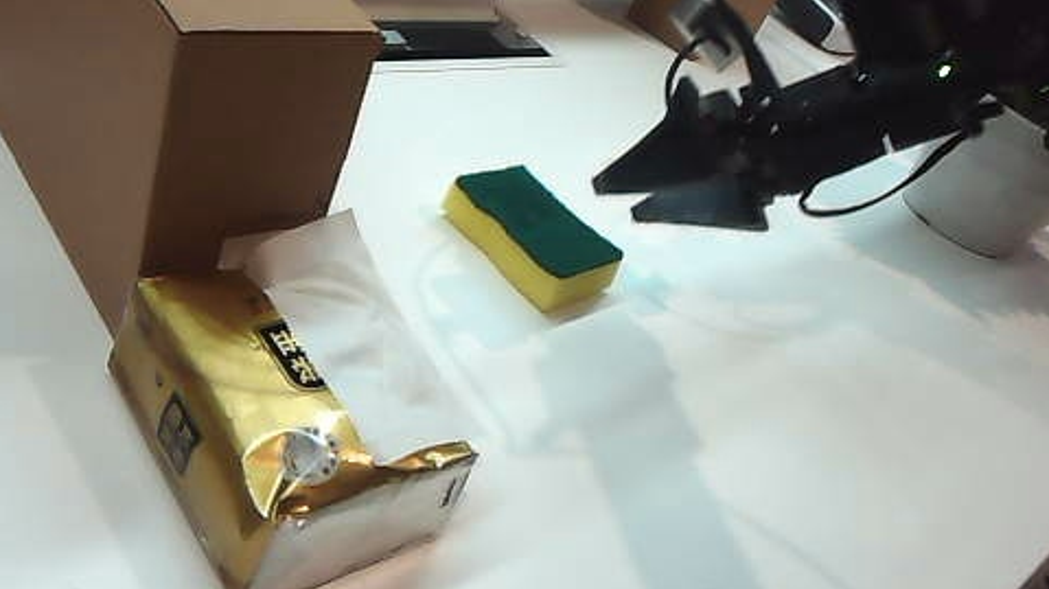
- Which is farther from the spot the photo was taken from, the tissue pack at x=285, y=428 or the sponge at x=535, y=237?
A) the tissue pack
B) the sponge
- B)
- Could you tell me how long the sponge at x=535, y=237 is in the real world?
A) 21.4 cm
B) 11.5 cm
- B)
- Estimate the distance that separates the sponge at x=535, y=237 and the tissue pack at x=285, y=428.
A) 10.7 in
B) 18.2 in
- A)
